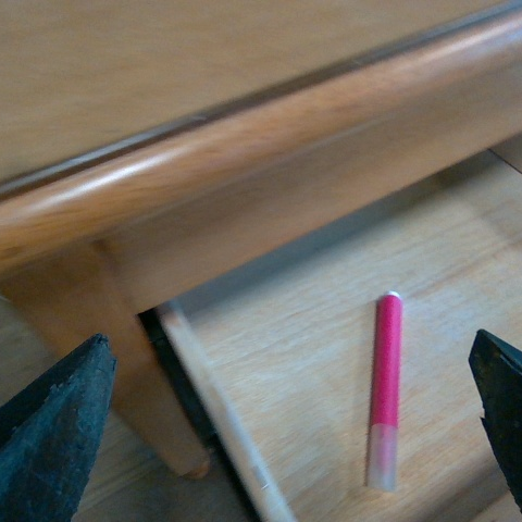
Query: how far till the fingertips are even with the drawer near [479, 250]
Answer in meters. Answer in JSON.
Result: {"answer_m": 0.233}
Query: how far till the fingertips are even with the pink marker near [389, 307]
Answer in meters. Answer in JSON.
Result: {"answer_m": 0.178}
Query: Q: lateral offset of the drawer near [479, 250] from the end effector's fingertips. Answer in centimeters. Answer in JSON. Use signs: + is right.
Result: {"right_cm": 18.3}
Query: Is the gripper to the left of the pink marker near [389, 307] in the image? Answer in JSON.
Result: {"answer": true}
